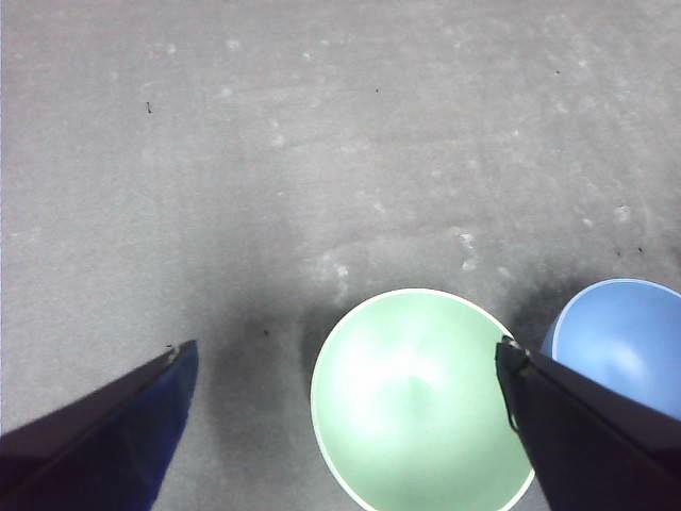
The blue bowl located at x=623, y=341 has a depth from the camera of 16.1 inches.
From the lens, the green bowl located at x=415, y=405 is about 14.6 inches away.
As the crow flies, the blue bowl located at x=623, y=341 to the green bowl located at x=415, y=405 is 7.4 inches.
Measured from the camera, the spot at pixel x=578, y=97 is 22.5 inches away.
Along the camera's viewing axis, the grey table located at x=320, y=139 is 19.6 inches out.
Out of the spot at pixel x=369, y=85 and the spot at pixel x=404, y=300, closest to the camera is the spot at pixel x=404, y=300.
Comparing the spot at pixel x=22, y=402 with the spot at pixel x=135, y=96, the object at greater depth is the spot at pixel x=135, y=96.
